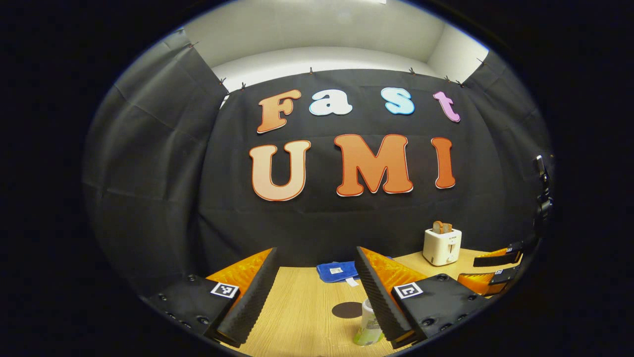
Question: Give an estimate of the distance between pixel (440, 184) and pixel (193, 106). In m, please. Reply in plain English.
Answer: The distance from pixel (440, 184) to pixel (193, 106) is 1.542 meters.

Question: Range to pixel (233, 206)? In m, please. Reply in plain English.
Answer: Measured from the camera, pixel (233, 206) is 0.748 meters away.

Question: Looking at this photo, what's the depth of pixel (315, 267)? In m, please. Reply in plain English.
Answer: Seen from the camera, pixel (315, 267) lies at a depth of 0.684 meters.

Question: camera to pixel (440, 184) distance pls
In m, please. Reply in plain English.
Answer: Looking through the camera, pixel (440, 184) is about 0.616 meters away.

